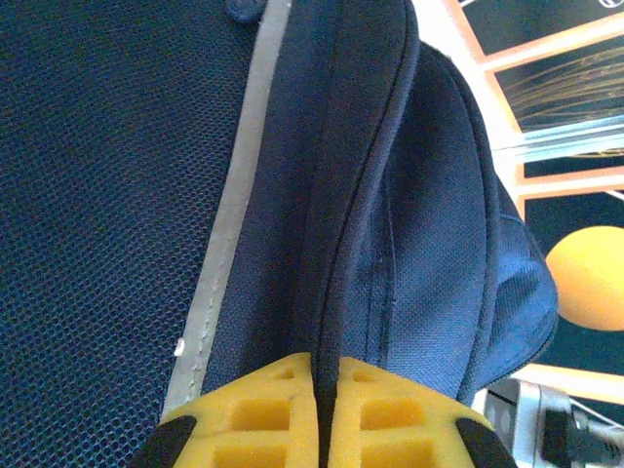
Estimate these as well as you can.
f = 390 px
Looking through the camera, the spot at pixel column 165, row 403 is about 4 in away.
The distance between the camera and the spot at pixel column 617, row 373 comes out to 24 in.
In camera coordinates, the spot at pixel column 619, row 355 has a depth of 24 in.
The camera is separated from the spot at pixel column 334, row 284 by 3 in.
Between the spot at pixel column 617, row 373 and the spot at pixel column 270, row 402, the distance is 30 in.
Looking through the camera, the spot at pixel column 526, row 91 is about 24 in away.
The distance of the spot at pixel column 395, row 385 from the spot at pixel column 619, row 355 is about 29 in.
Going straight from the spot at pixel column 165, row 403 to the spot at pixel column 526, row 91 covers 28 in.
